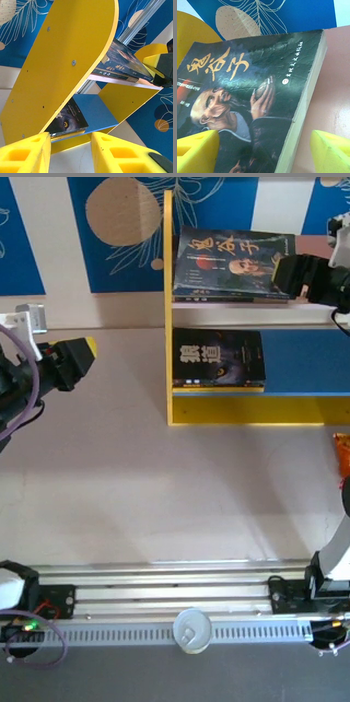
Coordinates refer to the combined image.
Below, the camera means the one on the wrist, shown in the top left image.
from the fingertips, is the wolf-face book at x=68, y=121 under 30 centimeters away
no
